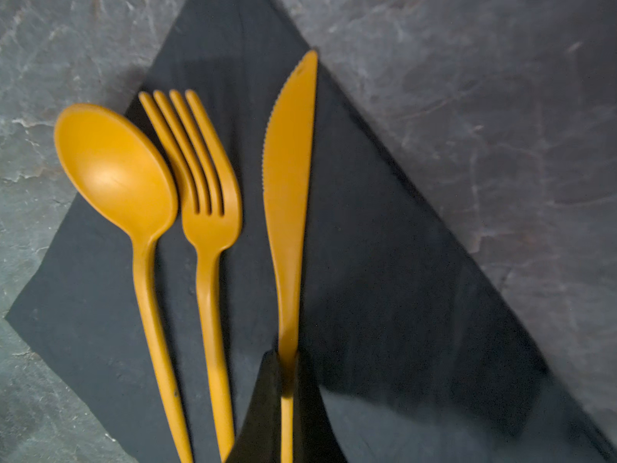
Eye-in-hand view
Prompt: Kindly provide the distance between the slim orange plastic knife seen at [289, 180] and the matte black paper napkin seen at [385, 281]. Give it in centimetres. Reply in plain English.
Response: Best guess: 4.2 centimeters.

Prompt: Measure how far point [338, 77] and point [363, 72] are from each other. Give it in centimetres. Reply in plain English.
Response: Somewhere around 0.7 centimeters.

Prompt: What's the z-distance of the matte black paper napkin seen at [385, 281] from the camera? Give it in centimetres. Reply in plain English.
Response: The matte black paper napkin seen at [385, 281] sits about 8.4 centimeters away.

